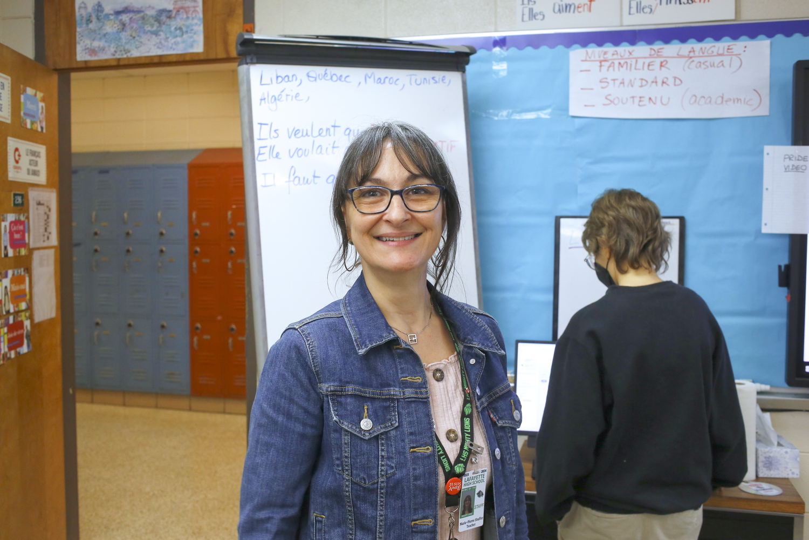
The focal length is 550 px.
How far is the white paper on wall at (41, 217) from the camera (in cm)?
220.3
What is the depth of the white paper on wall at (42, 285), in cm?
220.5
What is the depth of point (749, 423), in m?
1.617
